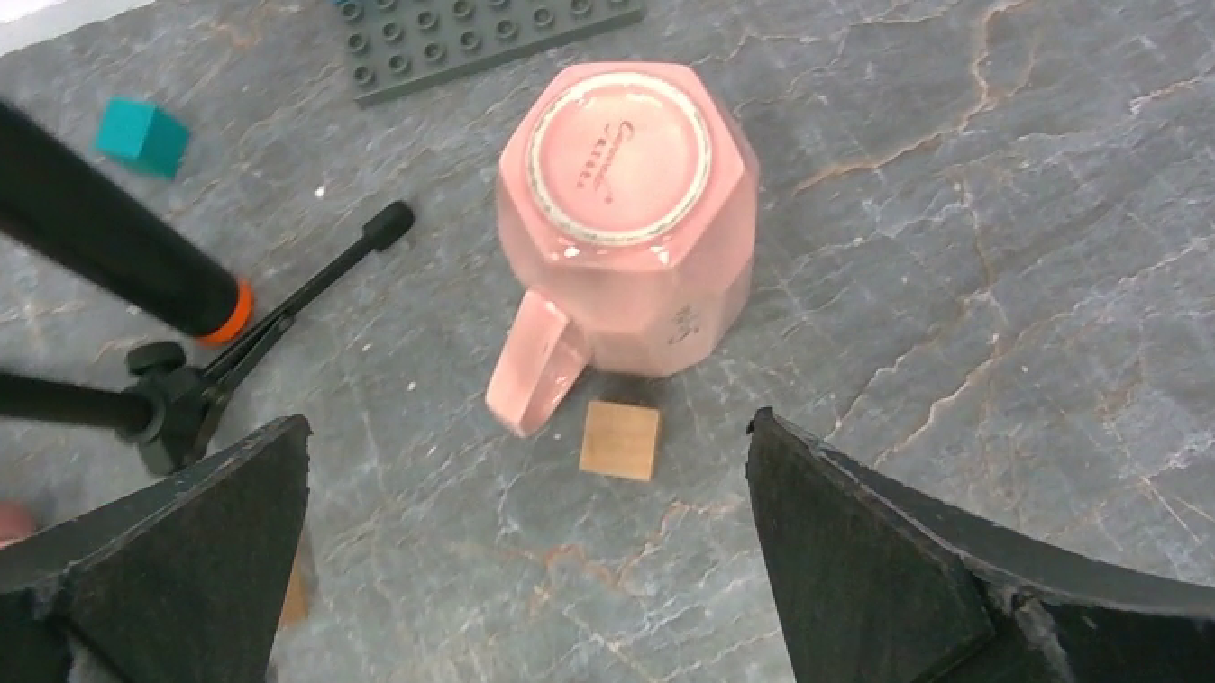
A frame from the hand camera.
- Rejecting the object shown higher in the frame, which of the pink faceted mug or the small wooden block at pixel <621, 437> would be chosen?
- the small wooden block
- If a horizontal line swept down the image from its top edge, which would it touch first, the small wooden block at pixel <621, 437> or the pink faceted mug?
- the pink faceted mug
